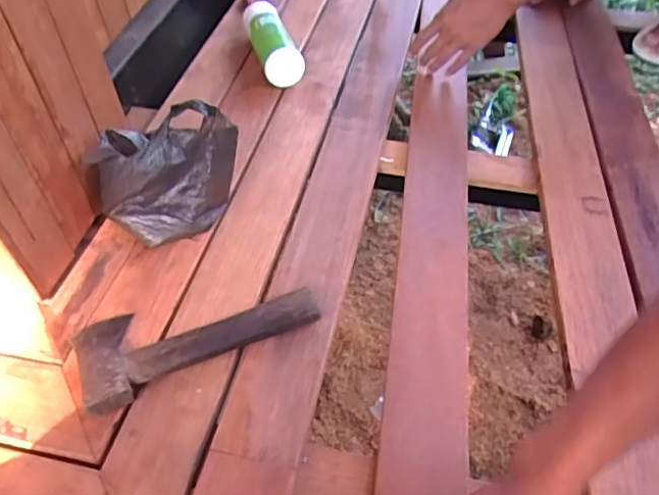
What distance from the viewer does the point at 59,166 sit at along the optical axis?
67.0 centimetres

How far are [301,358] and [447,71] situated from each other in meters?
0.551

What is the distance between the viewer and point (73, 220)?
2.321 feet

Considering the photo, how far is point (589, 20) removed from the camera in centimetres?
105.6

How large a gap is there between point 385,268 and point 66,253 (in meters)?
1.131

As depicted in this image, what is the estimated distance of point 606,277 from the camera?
69.4 cm

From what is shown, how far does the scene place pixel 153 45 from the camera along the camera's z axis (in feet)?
3.141

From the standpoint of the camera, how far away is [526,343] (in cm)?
151.7

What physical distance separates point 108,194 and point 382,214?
1242mm

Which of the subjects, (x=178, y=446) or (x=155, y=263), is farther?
(x=155, y=263)

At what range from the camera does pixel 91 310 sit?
677 millimetres

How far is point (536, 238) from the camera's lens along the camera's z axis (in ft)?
5.681

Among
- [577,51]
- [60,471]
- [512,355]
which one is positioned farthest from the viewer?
[512,355]

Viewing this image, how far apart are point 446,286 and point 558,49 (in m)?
0.505

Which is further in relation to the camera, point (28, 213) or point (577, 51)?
point (577, 51)

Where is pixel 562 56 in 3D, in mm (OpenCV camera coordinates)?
(376, -308, 935)

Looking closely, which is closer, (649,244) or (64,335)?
(64,335)

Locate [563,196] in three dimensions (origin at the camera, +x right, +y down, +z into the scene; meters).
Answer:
(0.311, -0.068, 0.770)

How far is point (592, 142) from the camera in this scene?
83.9cm

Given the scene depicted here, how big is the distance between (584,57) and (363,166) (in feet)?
1.457

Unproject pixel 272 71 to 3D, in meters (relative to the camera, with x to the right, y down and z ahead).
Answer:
(-0.094, -0.291, 0.962)

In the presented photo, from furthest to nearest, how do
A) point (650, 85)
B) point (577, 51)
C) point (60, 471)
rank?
point (650, 85), point (577, 51), point (60, 471)

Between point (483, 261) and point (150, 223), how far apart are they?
47.03 inches
